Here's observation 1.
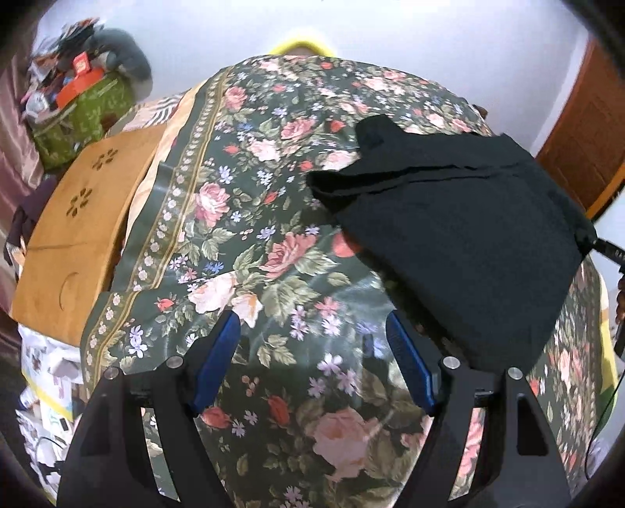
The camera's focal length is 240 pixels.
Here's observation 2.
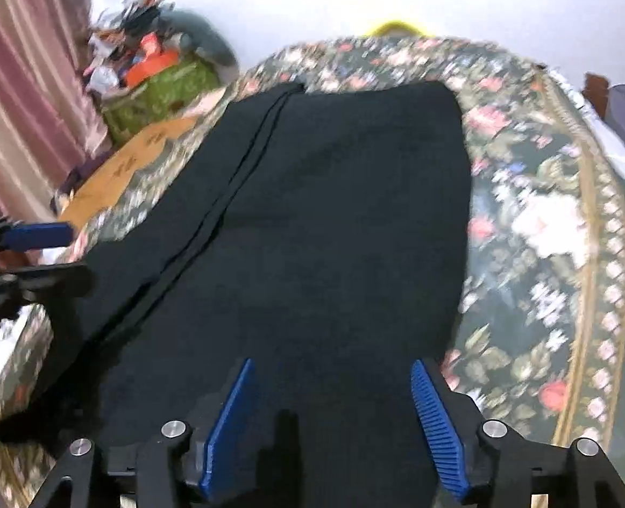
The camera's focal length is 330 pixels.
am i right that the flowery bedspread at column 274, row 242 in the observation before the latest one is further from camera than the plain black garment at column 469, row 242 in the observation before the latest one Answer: yes
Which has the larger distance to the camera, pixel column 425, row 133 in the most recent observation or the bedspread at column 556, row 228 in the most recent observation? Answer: pixel column 425, row 133 in the most recent observation
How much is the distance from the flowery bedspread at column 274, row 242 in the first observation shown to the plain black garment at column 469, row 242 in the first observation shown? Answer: 7.4 in
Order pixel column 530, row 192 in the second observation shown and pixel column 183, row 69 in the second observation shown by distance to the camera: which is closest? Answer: pixel column 530, row 192 in the second observation shown
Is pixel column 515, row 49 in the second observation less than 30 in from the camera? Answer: no
